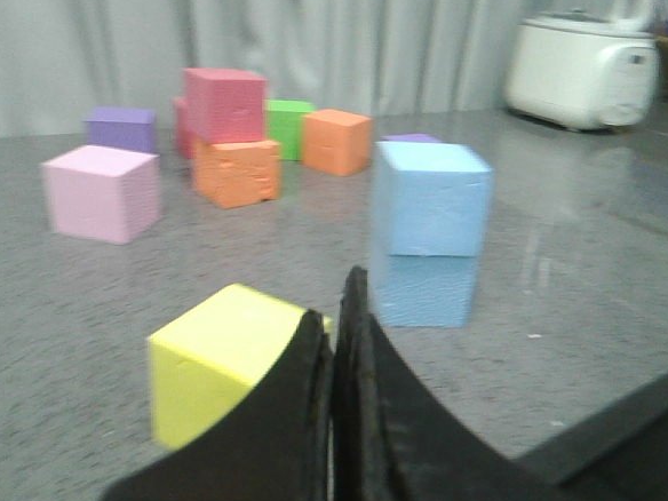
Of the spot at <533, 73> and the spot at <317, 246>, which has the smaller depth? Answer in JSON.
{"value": "spot at <317, 246>"}

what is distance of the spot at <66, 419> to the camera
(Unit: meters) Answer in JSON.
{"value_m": 0.291}

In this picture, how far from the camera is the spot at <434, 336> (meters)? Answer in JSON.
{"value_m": 0.383}

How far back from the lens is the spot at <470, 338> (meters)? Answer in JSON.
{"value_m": 0.386}

